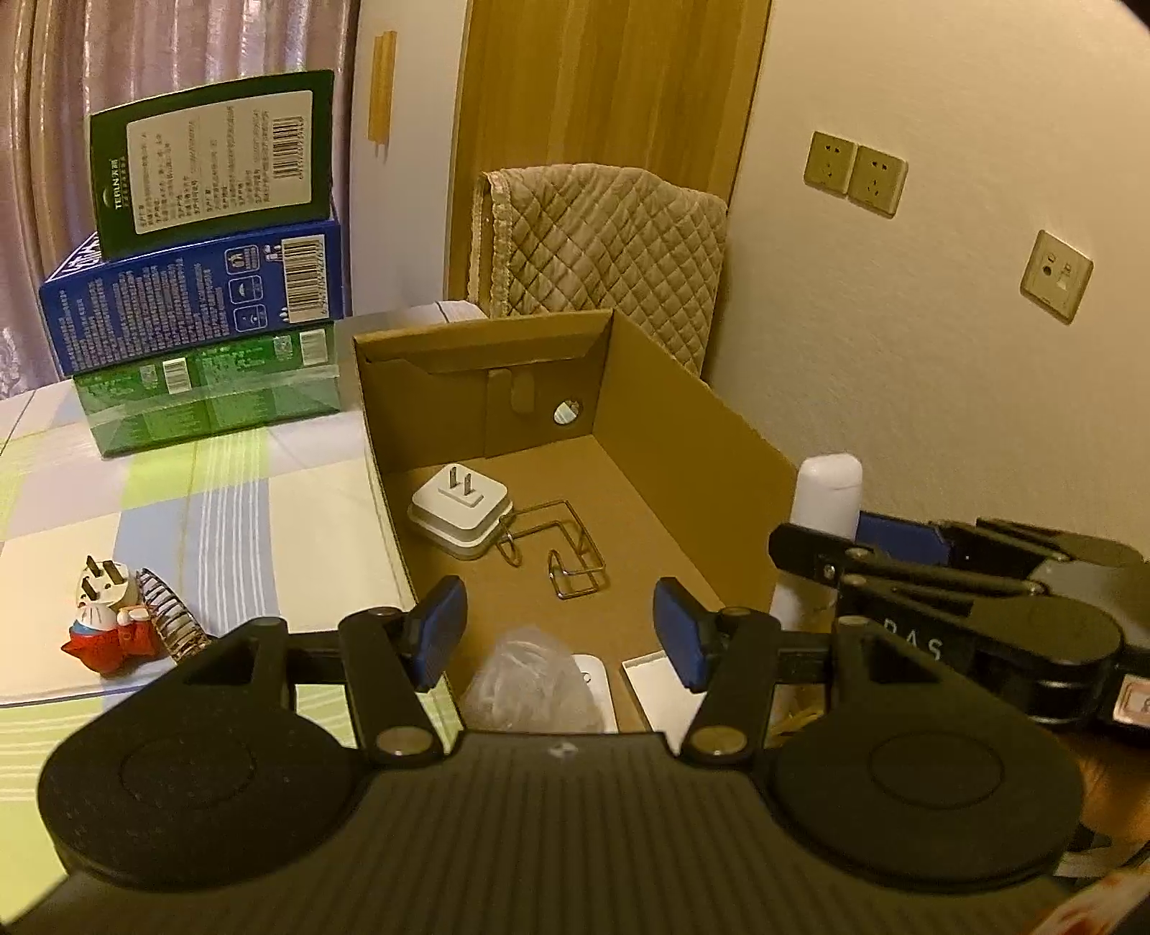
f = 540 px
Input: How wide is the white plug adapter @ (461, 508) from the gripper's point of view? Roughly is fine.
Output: 65 millimetres
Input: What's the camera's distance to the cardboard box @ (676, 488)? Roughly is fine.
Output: 397 millimetres
